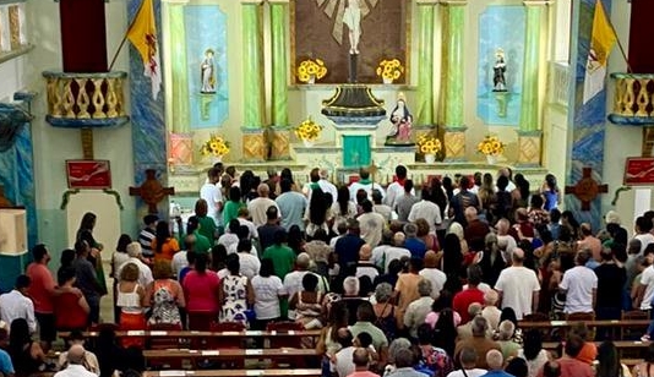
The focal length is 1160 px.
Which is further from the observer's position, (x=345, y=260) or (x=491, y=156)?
(x=491, y=156)

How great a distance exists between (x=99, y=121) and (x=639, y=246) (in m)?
8.07

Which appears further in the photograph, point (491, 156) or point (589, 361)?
point (491, 156)

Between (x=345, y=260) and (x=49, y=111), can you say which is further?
(x=49, y=111)

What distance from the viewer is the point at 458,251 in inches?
561

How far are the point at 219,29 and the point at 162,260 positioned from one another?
10.9m

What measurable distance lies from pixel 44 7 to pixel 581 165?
342 inches

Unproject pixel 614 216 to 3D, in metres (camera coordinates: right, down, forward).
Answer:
(4.01, 0.38, 16.16)

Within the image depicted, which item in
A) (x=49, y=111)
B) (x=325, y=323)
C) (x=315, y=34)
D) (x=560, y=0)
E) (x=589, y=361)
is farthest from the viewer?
(x=315, y=34)

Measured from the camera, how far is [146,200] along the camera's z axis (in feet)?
59.0

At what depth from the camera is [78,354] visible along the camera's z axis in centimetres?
1021

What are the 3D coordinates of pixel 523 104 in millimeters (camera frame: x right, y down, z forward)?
(4088, -1744, 24095)

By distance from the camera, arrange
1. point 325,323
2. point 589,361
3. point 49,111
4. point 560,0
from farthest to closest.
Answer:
1. point 560,0
2. point 49,111
3. point 325,323
4. point 589,361

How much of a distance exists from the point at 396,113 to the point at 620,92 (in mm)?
7783

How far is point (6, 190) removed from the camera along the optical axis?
58.5 feet

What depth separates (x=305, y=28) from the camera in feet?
86.1

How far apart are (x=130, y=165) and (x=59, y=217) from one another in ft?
4.41

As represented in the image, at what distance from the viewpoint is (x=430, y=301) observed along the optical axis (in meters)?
12.2

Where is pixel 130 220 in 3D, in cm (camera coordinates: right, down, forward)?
(-304, 50, 1811)

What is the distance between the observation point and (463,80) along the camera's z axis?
82.2 ft

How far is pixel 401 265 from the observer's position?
1313cm

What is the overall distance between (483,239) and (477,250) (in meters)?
0.18

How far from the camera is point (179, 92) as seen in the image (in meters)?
24.2
